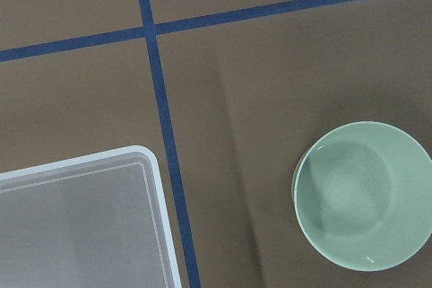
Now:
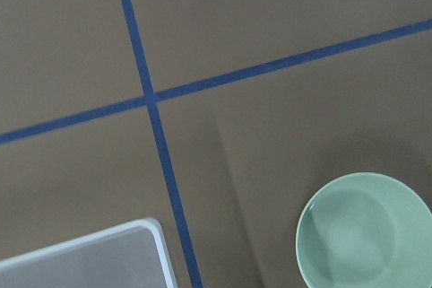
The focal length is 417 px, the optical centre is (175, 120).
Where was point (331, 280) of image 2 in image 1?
[323, 230]
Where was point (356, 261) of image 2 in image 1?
[350, 213]
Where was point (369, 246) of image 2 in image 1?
[365, 199]
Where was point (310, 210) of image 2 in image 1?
[310, 157]
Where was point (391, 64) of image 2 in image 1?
[404, 14]
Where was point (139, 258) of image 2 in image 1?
[126, 196]
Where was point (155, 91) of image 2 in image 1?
[155, 23]
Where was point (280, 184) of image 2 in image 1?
[279, 130]
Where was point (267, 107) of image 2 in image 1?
[273, 49]
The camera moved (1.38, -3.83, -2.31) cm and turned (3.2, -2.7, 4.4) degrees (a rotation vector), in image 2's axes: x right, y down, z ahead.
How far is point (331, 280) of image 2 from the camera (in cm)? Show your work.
Same point in image 1: (323, 230)
Lens distortion: small
With the camera's turn undone = (323, 230) rotated by (-3.2, 2.7, -4.4) degrees = (357, 245)
Shift in y = 245 - 280 = -35 px
Pixels from centre = 245 - 120 = 125 px
Depth = (focal length · move down - pixels from centre · move ahead) / shift = (417 · (-3.83) - 125 · (-2.31)) / (-35) = (-1597.11 - (-288.75)) / (-35) = -1308.36 / (-35) = 37.4 cm
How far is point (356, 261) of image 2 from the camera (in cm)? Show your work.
Same point in image 1: (350, 213)
Lens distortion: small
With the camera's turn undone = (350, 213) rotated by (-3.2, 2.7, -4.4) degrees = (384, 225)
Shift in y = 225 - 261 = -36 px
Pixels from centre = 225 - 120 = 105 px
Depth = (focal length · move down - pixels from centre · move ahead) / shift = (417 · (-3.83) - 105 · (-2.31)) / (-36) = (-1597.11 - (-242.55)) / (-36) = -1354.56 / (-36) = 37.6 cm
